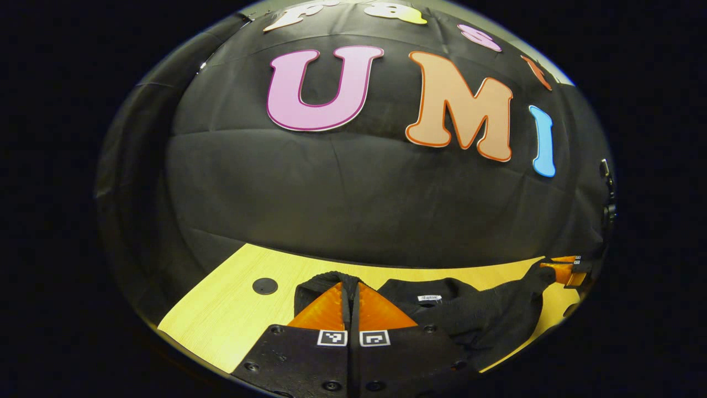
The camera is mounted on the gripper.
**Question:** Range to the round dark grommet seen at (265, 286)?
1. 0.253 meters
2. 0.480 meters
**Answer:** 1. 0.253 meters

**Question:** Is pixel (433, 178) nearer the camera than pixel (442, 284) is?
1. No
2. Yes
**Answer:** 1. No

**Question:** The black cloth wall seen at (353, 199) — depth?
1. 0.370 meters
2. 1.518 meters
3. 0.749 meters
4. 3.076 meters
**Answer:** 1. 0.370 meters

